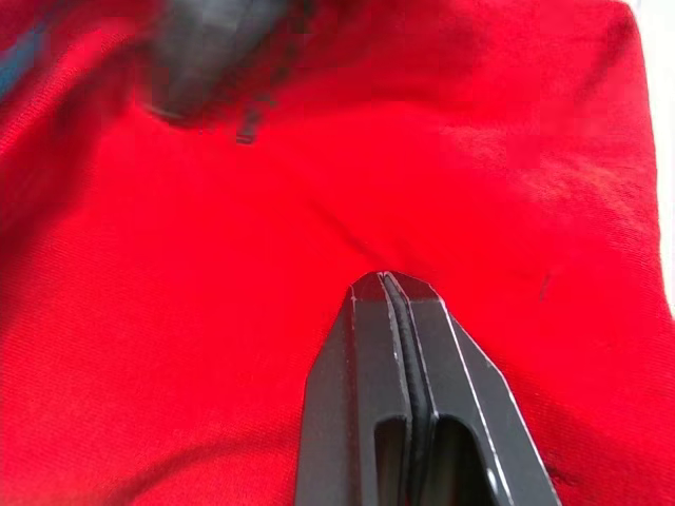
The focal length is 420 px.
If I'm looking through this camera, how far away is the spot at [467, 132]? ~109 mm
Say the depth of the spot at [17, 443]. ~80 mm
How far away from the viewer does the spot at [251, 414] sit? ~85 mm
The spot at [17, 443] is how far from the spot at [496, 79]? ~141 mm
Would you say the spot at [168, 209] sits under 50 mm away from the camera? no
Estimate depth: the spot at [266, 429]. ~83 mm
